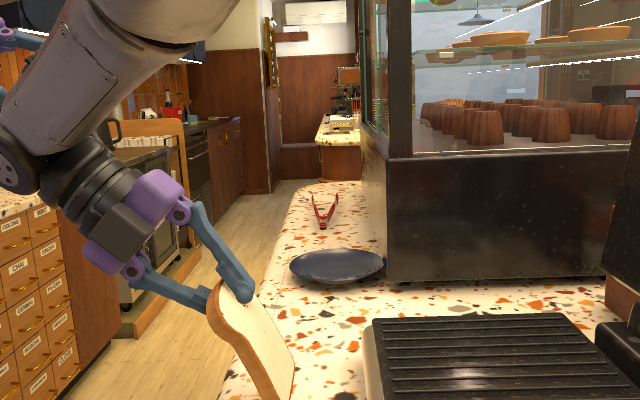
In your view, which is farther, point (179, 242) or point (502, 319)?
point (179, 242)

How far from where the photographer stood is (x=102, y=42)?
282mm

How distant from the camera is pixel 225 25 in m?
6.072

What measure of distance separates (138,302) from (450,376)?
2865 millimetres

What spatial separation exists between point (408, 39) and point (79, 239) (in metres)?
2.029

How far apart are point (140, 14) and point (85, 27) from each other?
0.192 ft

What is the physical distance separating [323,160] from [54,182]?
289.8 centimetres

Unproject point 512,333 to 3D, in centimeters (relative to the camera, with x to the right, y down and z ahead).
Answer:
(18.8, 13.0, 51.1)

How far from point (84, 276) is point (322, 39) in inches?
231.01

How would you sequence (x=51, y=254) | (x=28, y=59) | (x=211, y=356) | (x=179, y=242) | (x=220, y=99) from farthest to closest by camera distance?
(x=220, y=99)
(x=179, y=242)
(x=211, y=356)
(x=51, y=254)
(x=28, y=59)

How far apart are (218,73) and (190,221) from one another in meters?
6.036

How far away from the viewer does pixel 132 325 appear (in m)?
2.758

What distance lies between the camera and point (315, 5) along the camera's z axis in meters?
7.177

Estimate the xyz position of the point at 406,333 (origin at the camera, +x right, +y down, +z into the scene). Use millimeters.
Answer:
(87, 134, 528)

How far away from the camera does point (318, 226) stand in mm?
1166

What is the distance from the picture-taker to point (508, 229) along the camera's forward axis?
29.47 inches

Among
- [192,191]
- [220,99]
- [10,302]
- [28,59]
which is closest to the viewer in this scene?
[28,59]

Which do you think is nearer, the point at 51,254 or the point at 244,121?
the point at 51,254

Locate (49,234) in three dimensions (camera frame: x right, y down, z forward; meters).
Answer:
(-1.068, 0.136, 2.068)

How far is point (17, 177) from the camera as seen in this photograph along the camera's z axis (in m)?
0.400

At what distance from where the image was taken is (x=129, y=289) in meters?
2.823

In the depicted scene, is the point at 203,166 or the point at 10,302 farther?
the point at 203,166

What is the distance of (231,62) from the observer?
6.145 metres
